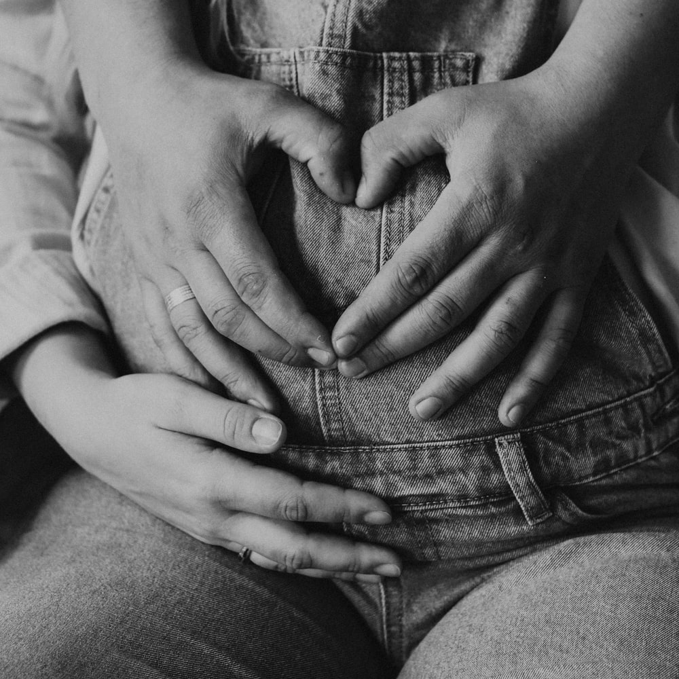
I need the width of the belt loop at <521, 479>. ~1.3 cm.
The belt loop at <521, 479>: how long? ~4.9 cm.
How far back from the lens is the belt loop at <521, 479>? ~53.1 cm.
